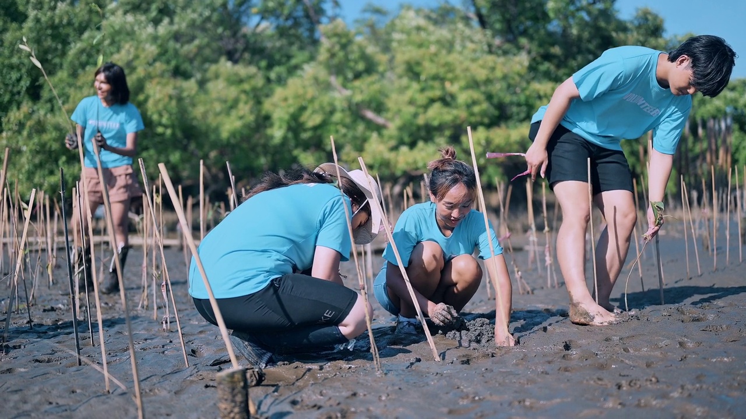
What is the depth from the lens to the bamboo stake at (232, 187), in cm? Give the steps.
Edge pixels: (228, 160), (236, 206)
Physical span parallel to the image plane ≈ 29.7 cm
Span in pixels = √((236 − 228)² + (206 − 160)²) = 47 px
Focal length ≈ 660 px
Distance from the camera = focal length × physical span / span in pixels = 660 × 29.7 / 47 = 417.1 cm
